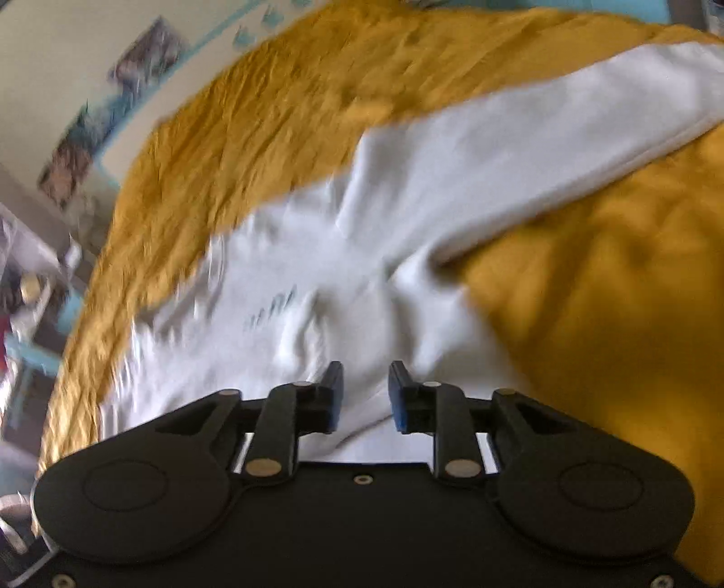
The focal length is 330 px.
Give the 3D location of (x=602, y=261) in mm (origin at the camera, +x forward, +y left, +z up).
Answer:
(121, -107, 13)

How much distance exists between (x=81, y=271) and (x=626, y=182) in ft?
6.349

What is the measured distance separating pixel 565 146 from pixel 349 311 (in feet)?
0.565

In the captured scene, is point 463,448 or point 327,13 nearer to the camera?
point 463,448

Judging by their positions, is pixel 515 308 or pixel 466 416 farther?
pixel 515 308

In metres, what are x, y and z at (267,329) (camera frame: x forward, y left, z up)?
(0.249, 0.072, -0.030)

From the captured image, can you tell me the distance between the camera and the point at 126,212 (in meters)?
1.099

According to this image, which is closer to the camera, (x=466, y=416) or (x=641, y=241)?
(x=466, y=416)

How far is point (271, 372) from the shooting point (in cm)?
21.7

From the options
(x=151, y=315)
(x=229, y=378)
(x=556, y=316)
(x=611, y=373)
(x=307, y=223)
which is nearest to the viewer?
(x=611, y=373)

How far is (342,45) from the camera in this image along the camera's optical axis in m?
0.902

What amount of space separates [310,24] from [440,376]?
4.681 ft

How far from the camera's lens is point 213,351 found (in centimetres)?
27.8

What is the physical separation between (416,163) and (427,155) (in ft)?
0.035

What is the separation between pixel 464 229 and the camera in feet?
0.529

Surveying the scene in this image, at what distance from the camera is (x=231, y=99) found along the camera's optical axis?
1.055m

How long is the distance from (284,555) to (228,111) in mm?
1329

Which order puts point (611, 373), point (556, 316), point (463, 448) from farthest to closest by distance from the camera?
point (556, 316), point (611, 373), point (463, 448)

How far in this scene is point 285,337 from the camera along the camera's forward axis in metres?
0.230

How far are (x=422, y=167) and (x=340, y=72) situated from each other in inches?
21.86

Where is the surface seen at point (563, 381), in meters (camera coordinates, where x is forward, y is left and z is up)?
(0.108, -0.077, -0.035)

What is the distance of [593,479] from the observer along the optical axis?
4.4cm

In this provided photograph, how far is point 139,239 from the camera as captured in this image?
2.935 ft
